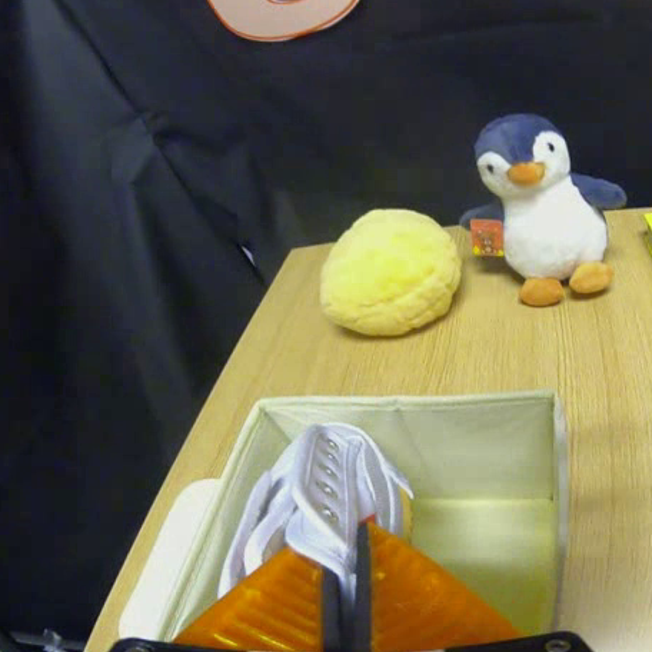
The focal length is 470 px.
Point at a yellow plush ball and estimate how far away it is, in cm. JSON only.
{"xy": [389, 272], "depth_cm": 46.6}
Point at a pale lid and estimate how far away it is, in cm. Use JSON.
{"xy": [165, 559], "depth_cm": 36.5}
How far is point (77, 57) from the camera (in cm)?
65.5
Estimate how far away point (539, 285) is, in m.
0.472
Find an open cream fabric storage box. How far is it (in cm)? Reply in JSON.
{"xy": [501, 445], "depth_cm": 26.5}
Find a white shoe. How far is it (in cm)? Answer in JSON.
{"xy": [322, 488], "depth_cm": 14.8}
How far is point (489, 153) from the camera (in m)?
0.423
